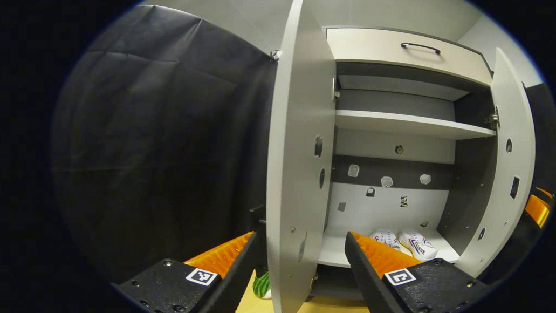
What's the range from the camera to pixel <198, 242>?
[1] 0.302m
[2] 0.647m
=> [2]
farther from camera: pixel <179, 232> than pixel <235, 215>?
[1] No
[2] Yes
=> [1]
Check whether the distance from the camera to the shoe cabinet at <411, 124> exceeds 0.7m.
[1] No
[2] Yes
=> [1]
Checking: how far is the shoe cabinet at <411, 124> from pixel <325, 45>?
[1] 0.167m
[2] 0.606m
[3] 0.319m
[4] 1.152m
=> [3]
Is the gap between the camera and pixel <333, 58> smaller than 0.13m?
[1] Yes
[2] No
=> [2]
Looking at this photo, what's the depth of pixel <325, 45>?
[1] 0.548m
[2] 1.196m
[3] 0.251m
[4] 2.611m
=> [3]
Is distance camera to pixel <422, 178> smaller than 1m?
[1] Yes
[2] No
=> [1]
depth from camera for pixel <260, 178>
[1] 1.053m
[2] 0.248m
[3] 0.512m
=> [1]
